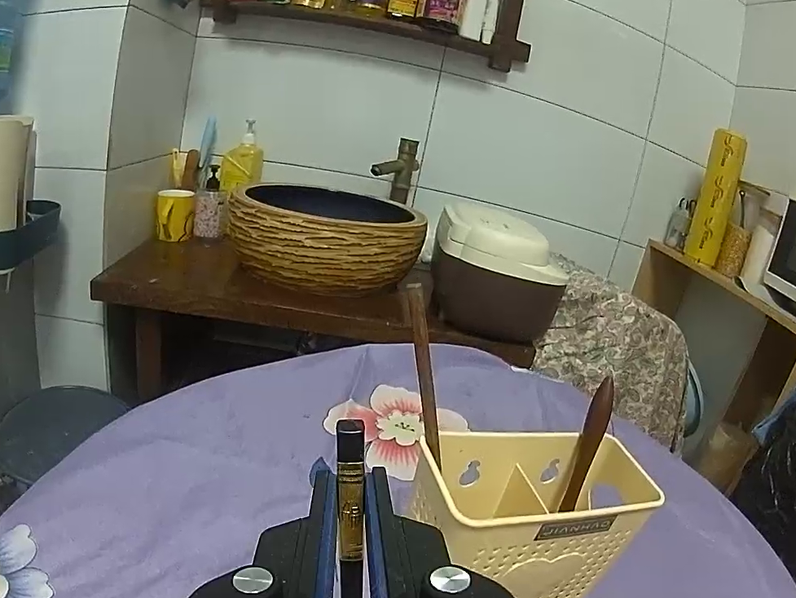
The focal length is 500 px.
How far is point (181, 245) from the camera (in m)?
1.017
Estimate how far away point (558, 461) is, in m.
0.298
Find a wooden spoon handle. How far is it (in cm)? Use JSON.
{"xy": [591, 446], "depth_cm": 28.7}
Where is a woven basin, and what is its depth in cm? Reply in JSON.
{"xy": [326, 242], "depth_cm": 79.3}
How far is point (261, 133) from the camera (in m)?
1.104
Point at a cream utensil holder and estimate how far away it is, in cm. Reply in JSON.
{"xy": [538, 528], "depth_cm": 22.4}
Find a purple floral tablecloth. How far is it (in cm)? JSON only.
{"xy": [187, 503], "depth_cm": 38.4}
